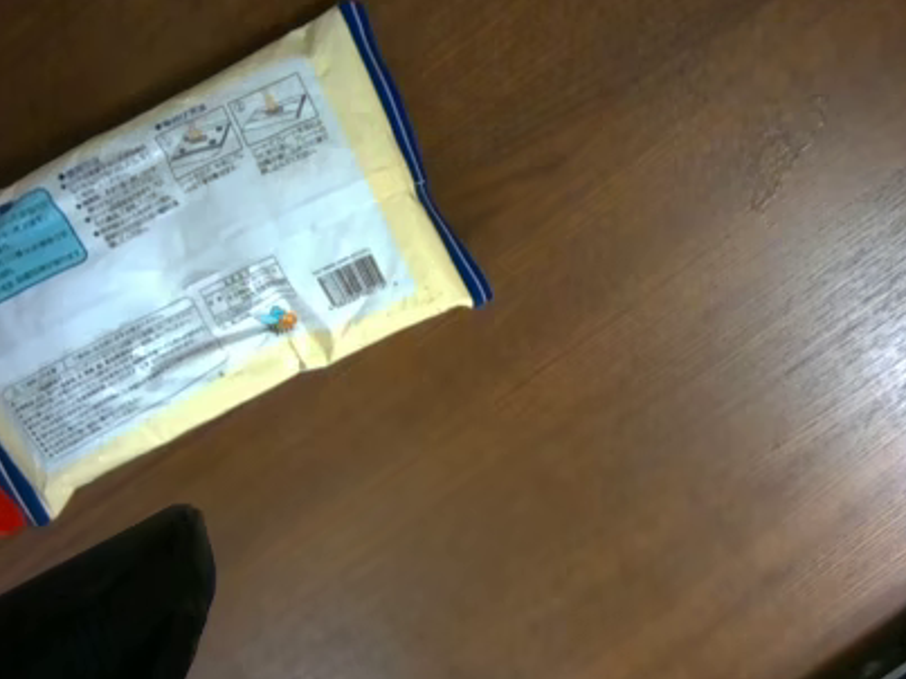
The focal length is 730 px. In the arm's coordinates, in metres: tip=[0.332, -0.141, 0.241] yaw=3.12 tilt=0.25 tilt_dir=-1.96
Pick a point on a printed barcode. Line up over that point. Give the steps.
Printed barcode: at (349, 279)
Going straight down, the gripper lands at: (513, 253)
Error right in the picture ≈ -0.069 m
Error up in the picture ≈ -0.006 m
Picture right, in the arm's axes = (cos(yaw), sin(yaw)) = (cos(3.12), sin(3.12)) = (-1.000, 0.022)
Picture up, in the arm's axes = (-sin(yaw), cos(yaw)) = (-0.022, -1.000)
Move = error right * picture right + error up * picture up = -0.069 * (-1.000, 0.022) + (-0.006) * (-0.022, -1.000) = (0.069, 0.004) m
New position = tip + move = (0.332, -0.141) + (0.069, 0.004) = (0.401, -0.137) m
Length of the move = sqrt(0.069^2 + 0.004^2) = 0.069 m
Lined up already (within 0.02 m)? 0.069 >= 0.02, so no
